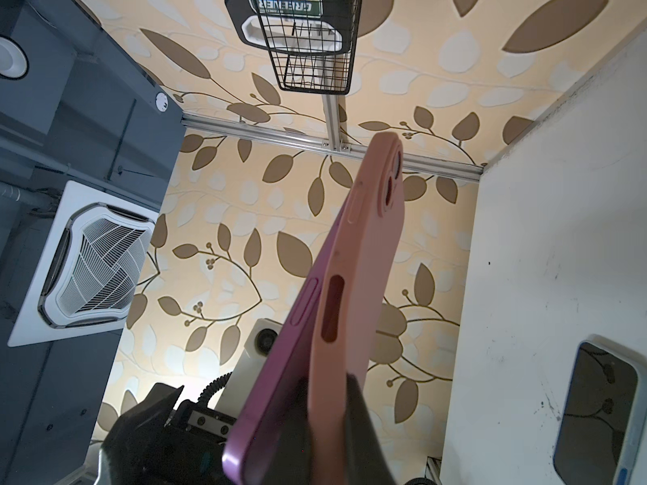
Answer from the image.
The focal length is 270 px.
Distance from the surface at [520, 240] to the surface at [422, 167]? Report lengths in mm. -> 359 millimetres.
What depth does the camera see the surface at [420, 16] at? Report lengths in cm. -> 40.1 centimetres.
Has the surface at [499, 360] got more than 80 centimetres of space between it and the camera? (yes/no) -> No.
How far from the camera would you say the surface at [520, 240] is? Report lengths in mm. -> 485 millimetres.
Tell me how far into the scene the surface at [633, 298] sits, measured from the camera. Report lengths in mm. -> 272 millimetres.
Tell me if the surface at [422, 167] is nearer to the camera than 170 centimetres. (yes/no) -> Yes.
